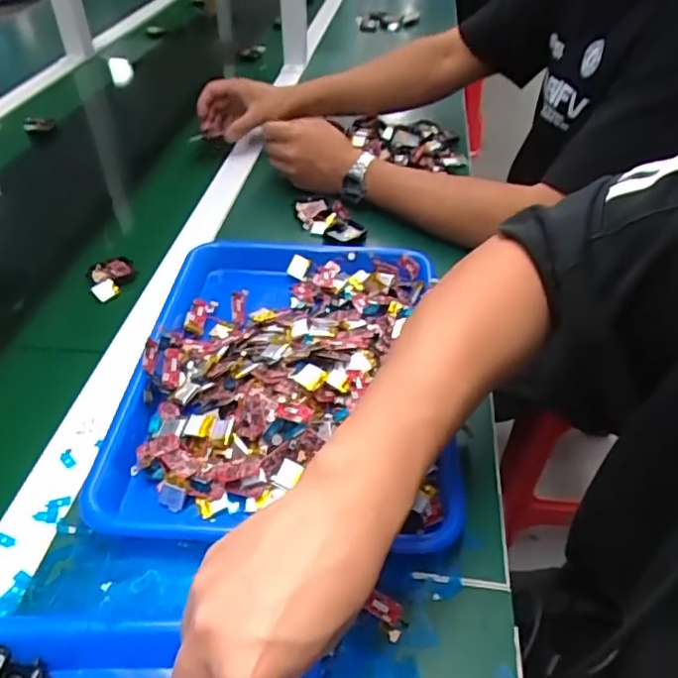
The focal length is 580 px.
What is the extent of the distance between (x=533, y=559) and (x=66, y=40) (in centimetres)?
138.2

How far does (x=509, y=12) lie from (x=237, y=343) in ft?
1.97

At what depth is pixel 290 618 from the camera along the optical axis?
25.0 centimetres

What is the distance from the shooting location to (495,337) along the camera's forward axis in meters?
0.34

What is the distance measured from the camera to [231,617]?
250 millimetres

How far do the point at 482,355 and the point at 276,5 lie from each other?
123.0 cm

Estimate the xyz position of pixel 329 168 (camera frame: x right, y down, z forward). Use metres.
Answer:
(-0.011, -0.200, 0.678)

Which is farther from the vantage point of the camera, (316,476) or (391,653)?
(391,653)

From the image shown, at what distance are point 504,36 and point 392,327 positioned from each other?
1.784 ft

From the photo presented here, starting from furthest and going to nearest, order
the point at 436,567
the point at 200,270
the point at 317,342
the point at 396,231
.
1. the point at 396,231
2. the point at 200,270
3. the point at 317,342
4. the point at 436,567

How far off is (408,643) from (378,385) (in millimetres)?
153

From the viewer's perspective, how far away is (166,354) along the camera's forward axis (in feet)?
1.55

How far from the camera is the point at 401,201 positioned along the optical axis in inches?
25.86

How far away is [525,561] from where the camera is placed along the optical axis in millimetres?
1181

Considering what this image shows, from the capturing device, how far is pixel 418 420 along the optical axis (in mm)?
305

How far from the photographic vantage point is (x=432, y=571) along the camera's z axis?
1.223ft

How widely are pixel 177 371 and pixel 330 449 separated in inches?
8.50

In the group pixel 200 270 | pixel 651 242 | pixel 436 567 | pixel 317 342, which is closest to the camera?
pixel 651 242

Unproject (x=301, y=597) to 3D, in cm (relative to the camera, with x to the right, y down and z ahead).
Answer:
(-1.6, 11.3, 25.5)

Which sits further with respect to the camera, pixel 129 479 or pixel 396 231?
pixel 396 231

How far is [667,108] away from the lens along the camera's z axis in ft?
1.81

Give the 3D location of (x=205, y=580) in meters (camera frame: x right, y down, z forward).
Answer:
(-0.061, 0.111, 0.266)

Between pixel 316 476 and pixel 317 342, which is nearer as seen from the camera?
pixel 316 476
